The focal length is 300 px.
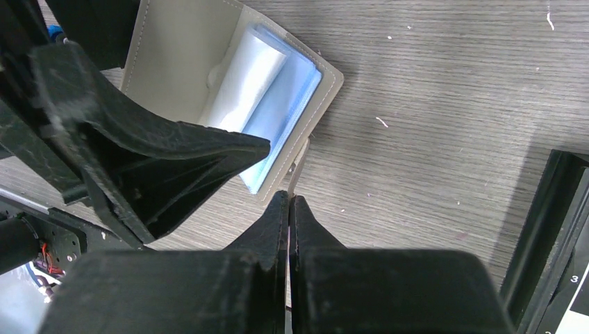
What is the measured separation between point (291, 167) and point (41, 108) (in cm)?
13.7

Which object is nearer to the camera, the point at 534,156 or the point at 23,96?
the point at 23,96

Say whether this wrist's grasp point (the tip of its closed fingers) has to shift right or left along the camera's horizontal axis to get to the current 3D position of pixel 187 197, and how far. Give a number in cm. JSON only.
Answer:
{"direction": "left", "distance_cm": 5.3}

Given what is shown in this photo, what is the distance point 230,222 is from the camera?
0.270 m

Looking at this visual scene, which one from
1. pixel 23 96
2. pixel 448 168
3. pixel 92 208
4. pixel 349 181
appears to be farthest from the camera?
pixel 92 208

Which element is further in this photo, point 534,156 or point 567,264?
point 534,156

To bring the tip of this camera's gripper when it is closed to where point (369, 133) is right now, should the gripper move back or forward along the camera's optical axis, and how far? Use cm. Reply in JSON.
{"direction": "forward", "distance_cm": 5.1}

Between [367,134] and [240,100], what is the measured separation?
8.7 cm

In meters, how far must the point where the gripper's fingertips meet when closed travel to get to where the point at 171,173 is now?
0.057

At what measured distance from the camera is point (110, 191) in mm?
94

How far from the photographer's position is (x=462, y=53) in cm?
16.8

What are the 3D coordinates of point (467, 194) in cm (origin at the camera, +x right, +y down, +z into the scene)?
(10.7, 1.6, 18.6)

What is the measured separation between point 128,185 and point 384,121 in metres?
0.150

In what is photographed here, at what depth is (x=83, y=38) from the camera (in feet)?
0.541

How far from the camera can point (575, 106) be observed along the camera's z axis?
155mm

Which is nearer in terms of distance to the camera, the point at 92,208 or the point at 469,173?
the point at 469,173

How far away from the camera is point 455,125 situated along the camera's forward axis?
0.179m

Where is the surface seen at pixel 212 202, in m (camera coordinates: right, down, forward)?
(-0.076, 0.031, 0.272)

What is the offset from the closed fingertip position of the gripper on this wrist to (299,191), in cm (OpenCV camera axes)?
(0.6, 0.1, 8.3)

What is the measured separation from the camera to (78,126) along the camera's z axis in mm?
70

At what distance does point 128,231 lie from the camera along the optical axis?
4.83 inches

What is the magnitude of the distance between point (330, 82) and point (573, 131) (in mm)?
132

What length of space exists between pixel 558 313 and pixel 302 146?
0.159m

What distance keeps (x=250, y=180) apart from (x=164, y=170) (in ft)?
0.258

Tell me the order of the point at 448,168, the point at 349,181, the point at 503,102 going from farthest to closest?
the point at 349,181
the point at 448,168
the point at 503,102

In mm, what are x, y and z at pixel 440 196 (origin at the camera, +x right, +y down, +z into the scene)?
(93, 18, 193)

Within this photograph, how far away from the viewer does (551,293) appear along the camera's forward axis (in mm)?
148
